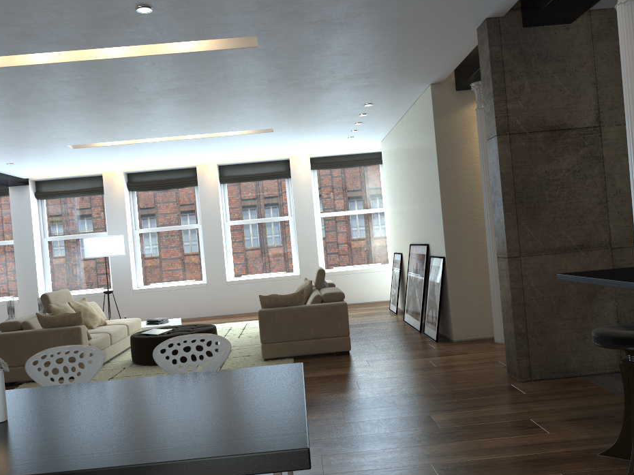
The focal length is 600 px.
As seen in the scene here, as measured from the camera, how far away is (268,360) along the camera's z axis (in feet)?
22.0

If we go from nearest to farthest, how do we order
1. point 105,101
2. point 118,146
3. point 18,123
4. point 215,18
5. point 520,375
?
point 215,18 → point 520,375 → point 105,101 → point 18,123 → point 118,146

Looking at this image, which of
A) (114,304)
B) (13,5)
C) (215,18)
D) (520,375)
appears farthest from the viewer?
(114,304)

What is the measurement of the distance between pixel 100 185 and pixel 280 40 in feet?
26.7

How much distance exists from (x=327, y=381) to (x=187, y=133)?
4.59m

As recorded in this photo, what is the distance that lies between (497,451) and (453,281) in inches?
144

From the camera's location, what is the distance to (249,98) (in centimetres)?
693

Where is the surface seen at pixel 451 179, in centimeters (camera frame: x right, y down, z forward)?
(156, -67, 703)

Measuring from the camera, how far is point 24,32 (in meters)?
4.38

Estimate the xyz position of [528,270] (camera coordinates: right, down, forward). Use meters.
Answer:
(1.73, 0.27, 4.97)

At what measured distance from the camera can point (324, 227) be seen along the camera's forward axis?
12302mm

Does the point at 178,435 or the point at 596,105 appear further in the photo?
the point at 596,105

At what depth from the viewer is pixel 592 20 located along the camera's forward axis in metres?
5.01

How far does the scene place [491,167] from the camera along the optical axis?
17.0ft

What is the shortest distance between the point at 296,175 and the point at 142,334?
5.58 meters

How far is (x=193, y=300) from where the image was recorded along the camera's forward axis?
1186 centimetres

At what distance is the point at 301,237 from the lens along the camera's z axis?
470 inches

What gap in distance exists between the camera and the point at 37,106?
6.44m

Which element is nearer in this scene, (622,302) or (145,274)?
(622,302)

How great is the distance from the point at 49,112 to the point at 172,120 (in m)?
1.52

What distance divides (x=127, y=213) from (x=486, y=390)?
8.87 m

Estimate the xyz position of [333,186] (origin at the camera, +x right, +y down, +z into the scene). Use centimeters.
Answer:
(33, -104, 1236)

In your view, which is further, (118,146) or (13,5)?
(118,146)
